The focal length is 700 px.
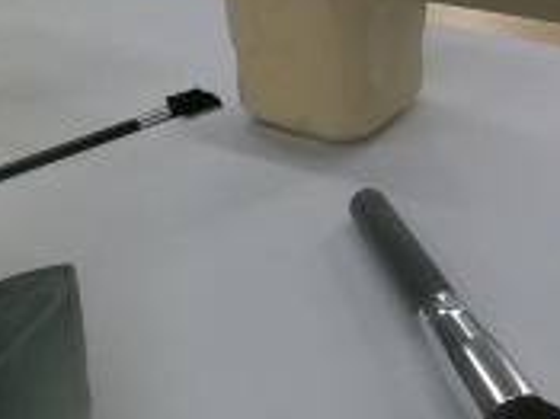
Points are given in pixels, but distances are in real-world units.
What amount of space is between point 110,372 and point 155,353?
0.051 ft

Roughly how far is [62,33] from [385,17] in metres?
0.29

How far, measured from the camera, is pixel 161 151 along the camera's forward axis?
36.2 cm

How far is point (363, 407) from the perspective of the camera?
210 millimetres

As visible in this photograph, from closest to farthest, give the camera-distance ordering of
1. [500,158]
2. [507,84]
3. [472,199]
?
[472,199], [500,158], [507,84]

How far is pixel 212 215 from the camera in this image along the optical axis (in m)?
0.31

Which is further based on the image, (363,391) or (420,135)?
(420,135)

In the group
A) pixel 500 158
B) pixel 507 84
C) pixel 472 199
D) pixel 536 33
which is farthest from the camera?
pixel 536 33

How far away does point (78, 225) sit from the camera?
31.2 cm

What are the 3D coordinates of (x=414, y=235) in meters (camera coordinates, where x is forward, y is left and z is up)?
(0.282, -0.056, -0.011)

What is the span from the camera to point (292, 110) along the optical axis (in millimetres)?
350

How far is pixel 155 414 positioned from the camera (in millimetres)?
217

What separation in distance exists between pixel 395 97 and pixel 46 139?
18.6cm

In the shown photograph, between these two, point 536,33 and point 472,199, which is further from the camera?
point 536,33

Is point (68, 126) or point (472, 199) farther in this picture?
point (68, 126)

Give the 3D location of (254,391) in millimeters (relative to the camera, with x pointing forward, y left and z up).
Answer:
(221, 8, -58)

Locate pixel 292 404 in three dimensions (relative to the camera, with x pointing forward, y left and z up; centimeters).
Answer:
(21.4, -0.4, -6.1)

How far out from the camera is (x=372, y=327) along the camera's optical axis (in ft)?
0.78

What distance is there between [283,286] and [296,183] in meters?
0.07

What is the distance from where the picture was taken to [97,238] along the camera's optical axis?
0.993ft

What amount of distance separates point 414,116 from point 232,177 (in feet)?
0.35

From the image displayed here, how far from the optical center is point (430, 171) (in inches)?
12.69

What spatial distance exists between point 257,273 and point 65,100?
212mm
